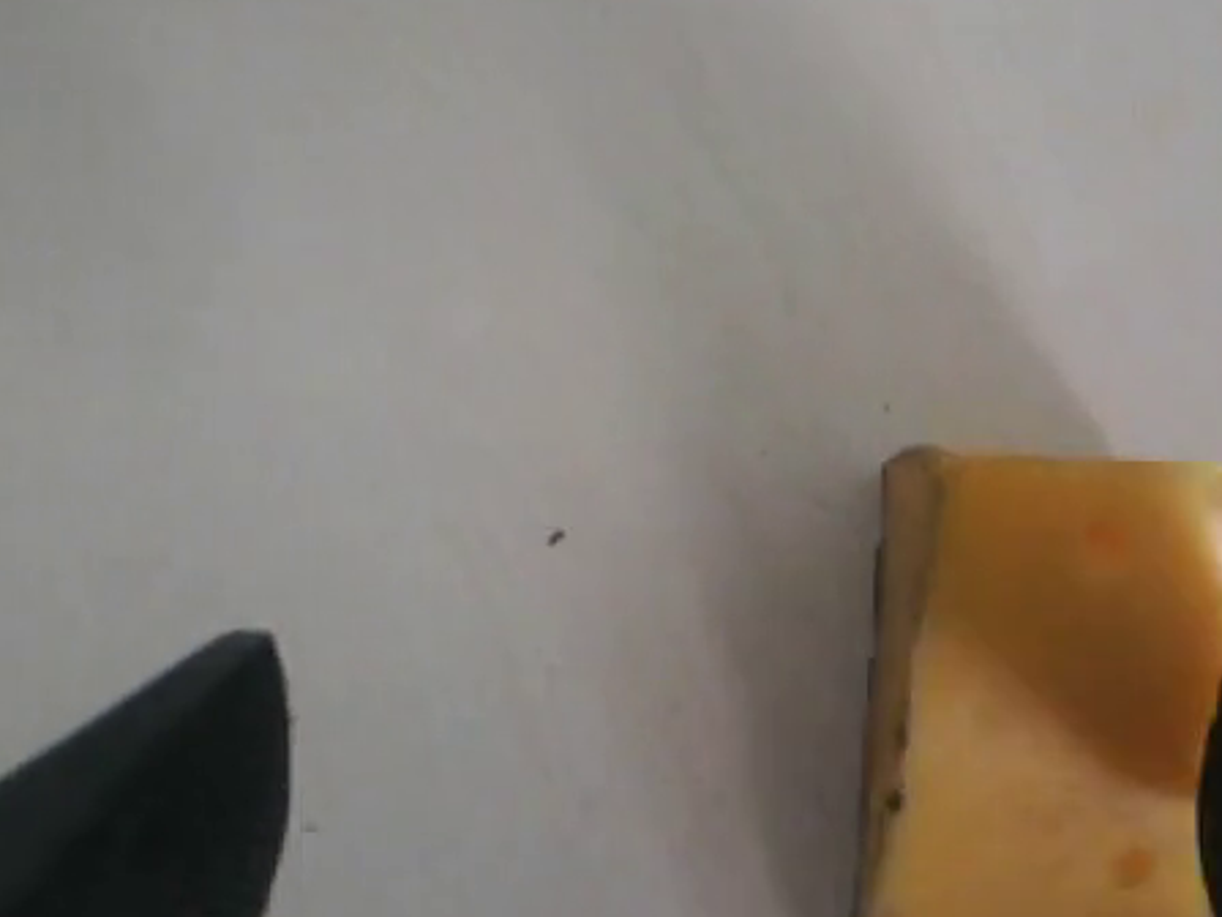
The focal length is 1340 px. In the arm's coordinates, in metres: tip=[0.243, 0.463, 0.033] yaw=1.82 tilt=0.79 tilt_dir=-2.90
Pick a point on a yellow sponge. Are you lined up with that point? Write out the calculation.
Yellow sponge: pixel (1070, 768)
Where the gripper would land, going straight down: (761, 795)
Error right in the picture ≈ 0.028 m
Error up in the picture ≈ -0.001 m
Picture right, in the arm's axes = (cos(yaw), sin(yaw)) = (cos(1.82), sin(1.82)) = (-0.247, 0.969)
Picture up, in the arm's axes = (-sin(yaw), cos(yaw)) = (-0.969, -0.247)
Move = error right × picture right + error up × picture up = 0.028 × (-0.247, 0.969) + (-0.001) × (-0.969, -0.247) = (-0.006, 0.027) m
Goal = tip + move = (0.243, 0.463) + (-0.006, 0.027) = (0.237, 0.490) m
Length of the move = √((-0.006)² + 0.027²) = 0.028 m
Lined up (within 0.02 m)? 0.028 ≥ 0.02, so no
